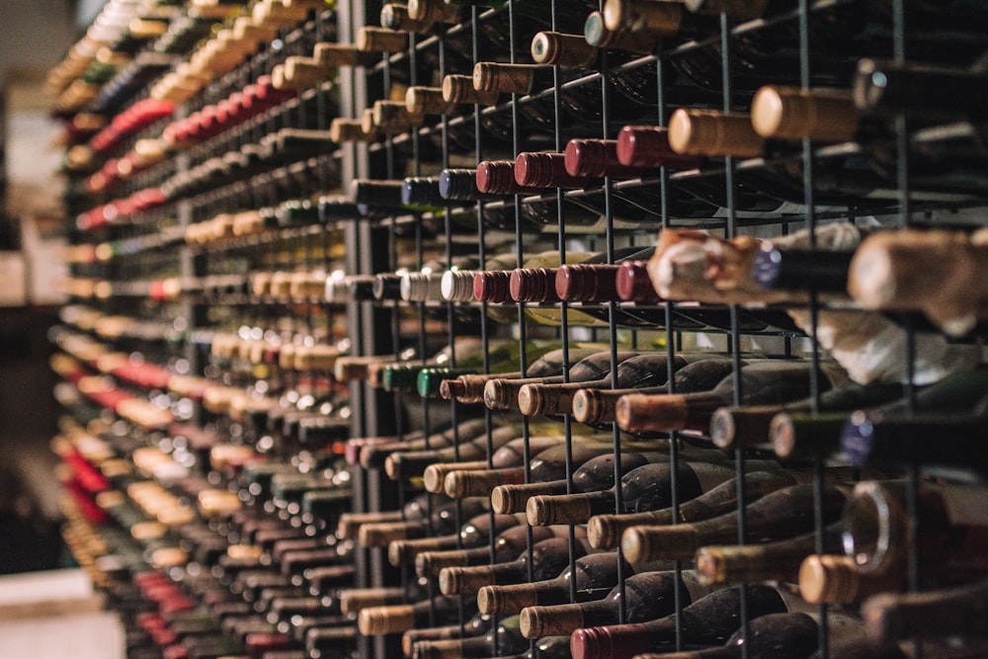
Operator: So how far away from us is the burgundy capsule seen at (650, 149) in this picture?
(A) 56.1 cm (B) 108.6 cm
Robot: B
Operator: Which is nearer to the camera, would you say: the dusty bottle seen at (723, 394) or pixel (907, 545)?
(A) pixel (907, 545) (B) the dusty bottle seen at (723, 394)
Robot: A
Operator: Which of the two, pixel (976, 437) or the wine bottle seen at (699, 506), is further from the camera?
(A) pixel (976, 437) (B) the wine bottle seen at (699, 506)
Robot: B
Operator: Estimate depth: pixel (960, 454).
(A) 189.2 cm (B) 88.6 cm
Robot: B
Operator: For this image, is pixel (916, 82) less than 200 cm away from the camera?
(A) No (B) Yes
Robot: B
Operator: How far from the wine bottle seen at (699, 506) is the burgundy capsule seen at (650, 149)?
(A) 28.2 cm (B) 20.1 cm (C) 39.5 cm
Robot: A
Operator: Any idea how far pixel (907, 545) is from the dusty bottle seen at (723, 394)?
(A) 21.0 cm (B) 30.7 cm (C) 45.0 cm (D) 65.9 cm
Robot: A
